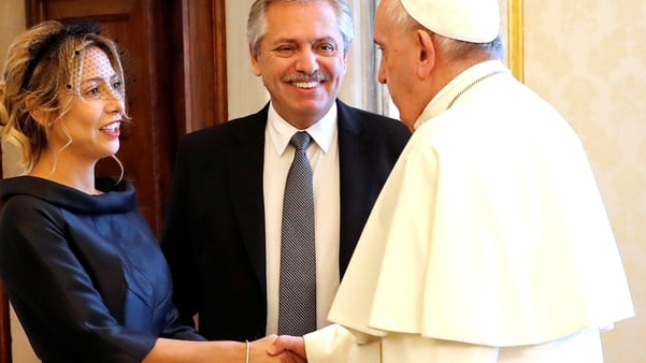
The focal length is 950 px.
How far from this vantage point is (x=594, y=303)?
1.95m

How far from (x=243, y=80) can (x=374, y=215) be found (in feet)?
8.54

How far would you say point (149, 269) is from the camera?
247 cm

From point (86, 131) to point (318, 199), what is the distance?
69 centimetres

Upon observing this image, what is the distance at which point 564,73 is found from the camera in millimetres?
3893

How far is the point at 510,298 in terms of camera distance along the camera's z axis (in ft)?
6.12

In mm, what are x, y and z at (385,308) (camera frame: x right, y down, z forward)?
(122, 250, 1880)

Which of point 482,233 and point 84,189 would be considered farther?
point 84,189

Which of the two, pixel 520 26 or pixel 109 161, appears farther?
pixel 109 161

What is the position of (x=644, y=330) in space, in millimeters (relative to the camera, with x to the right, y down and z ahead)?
(1261, 585, 3781)

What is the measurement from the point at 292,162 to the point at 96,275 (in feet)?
2.33

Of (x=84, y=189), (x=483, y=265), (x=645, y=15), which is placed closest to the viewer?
(x=483, y=265)

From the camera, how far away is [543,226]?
193 cm

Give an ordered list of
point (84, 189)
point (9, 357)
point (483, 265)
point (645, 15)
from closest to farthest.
point (483, 265), point (84, 189), point (645, 15), point (9, 357)

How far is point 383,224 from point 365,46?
2.52 meters

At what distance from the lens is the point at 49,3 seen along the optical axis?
4.68m

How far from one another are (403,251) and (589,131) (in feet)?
7.18

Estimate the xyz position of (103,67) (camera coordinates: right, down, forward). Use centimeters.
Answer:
(-58, -30, 249)

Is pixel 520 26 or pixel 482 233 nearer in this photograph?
pixel 482 233

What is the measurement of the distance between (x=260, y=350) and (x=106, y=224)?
1.74ft

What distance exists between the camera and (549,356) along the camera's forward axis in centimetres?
194

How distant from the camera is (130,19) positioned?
14.7 ft

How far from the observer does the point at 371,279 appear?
6.63ft
